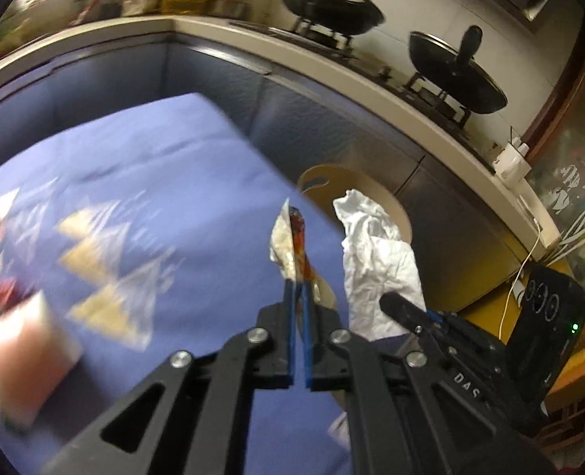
### How far does the snack wrapper seen at [293, 243] lie from the point of view of this shot (cm)? No need to be exact. If it isn't there, say "n/a".
13

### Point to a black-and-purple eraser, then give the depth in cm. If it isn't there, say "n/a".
n/a

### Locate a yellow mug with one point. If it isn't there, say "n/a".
n/a

### How far are the spot at [182, 164] and the spot at [408, 117] from each other (cm)? No need to be exact.
38

### Report the depth value at the counter seen at [332, 73]. In cm, please. No need to be exact. If it isn't there, say "n/a".
38

